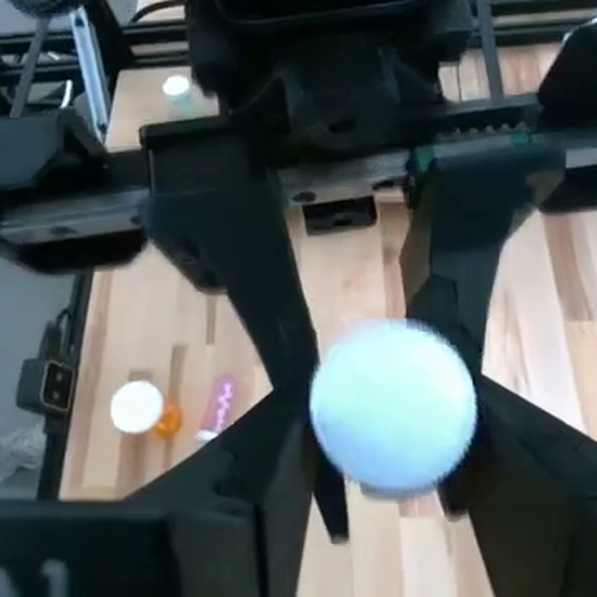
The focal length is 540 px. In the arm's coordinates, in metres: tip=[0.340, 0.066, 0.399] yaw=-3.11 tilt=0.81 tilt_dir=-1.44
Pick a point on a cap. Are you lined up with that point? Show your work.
Cap: pixel (395, 407)
Going straight down, the gripper lands at: (386, 394)
Offset right in the image ≈ 0.002 m
Offset up in the image ≈ -0.009 m
Image right, in the arm's axes = (cos(yaw), sin(yaw)) = (cos(-3.11), sin(-3.11)) = (-1.000, -0.032)
Image up, in the arm's axes = (-sin(yaw), cos(yaw)) = (0.032, -1.000)
Move = offset right * image right + offset up * image up = 0.002 * (-1.000, -0.032) + (-0.009) * (0.032, -1.000) = (-0.002, 0.009) m
Target = tip + move = (0.340, 0.066) + (-0.002, 0.009) = (0.338, 0.075) m
Length of the move = sqrt((-0.002)^2 + 0.009^2) = 0.009 m
Lined up (within 0.02 m)? 0.009 < 0.02, so yes
